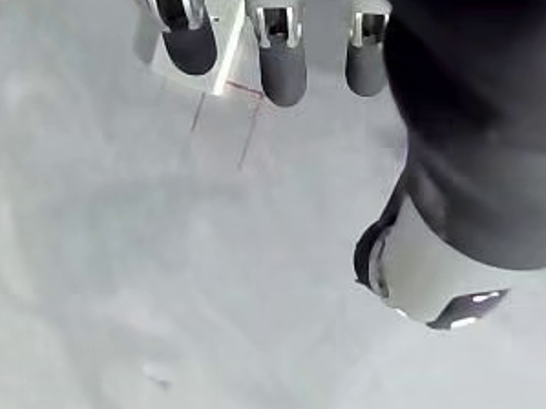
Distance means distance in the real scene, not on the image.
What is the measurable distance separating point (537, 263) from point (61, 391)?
24.60 inches

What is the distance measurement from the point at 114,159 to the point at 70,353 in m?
0.208

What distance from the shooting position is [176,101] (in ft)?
1.697

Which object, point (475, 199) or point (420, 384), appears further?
point (420, 384)

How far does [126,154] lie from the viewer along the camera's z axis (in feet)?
1.838

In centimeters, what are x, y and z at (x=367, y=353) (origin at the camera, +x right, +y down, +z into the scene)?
(6.9, 10.6, 39.8)

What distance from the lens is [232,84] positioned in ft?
1.558

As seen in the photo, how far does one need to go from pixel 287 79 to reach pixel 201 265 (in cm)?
33.1

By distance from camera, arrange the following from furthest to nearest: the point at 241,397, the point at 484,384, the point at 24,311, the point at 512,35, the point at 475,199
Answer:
the point at 24,311, the point at 241,397, the point at 484,384, the point at 475,199, the point at 512,35

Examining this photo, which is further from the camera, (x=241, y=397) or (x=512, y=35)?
(x=241, y=397)

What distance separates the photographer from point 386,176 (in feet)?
1.268

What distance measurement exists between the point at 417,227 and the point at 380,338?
12.23 inches

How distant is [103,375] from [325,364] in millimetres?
265

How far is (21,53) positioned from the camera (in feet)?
2.204

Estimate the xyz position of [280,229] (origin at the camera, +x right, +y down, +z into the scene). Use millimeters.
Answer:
(7, 19, 446)

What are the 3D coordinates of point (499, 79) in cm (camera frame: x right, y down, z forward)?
(2.5, -1.4, 5.7)

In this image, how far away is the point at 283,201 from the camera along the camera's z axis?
0.443 meters

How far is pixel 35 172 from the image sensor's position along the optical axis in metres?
0.654

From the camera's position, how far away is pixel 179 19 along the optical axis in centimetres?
15.6

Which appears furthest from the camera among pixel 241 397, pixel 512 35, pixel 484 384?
pixel 241 397

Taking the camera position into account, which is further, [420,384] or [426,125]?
[420,384]

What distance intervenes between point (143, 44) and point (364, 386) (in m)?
0.370

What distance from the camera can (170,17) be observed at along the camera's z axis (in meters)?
0.156
